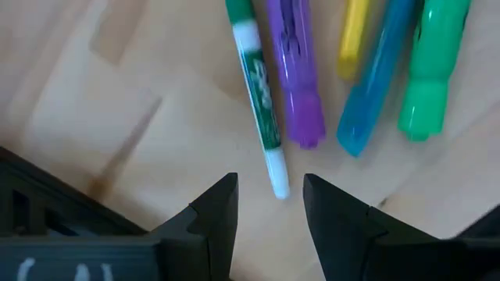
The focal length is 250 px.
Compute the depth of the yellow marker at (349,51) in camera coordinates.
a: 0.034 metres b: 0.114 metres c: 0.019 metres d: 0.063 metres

b

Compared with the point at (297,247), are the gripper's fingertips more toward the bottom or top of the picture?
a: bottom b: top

b

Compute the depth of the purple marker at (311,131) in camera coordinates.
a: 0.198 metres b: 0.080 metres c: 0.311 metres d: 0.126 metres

d

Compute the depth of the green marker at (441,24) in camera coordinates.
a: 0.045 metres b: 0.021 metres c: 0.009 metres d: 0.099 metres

d

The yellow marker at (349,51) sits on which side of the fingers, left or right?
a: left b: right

b

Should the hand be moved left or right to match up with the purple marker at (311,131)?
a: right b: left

a

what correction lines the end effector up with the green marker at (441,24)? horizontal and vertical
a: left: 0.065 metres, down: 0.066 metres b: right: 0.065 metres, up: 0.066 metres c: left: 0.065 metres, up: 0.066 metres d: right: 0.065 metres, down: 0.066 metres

b

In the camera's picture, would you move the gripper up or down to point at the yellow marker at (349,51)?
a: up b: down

a

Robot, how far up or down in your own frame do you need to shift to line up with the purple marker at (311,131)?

Up: 0.018 metres.

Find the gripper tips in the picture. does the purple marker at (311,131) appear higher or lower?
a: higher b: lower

a

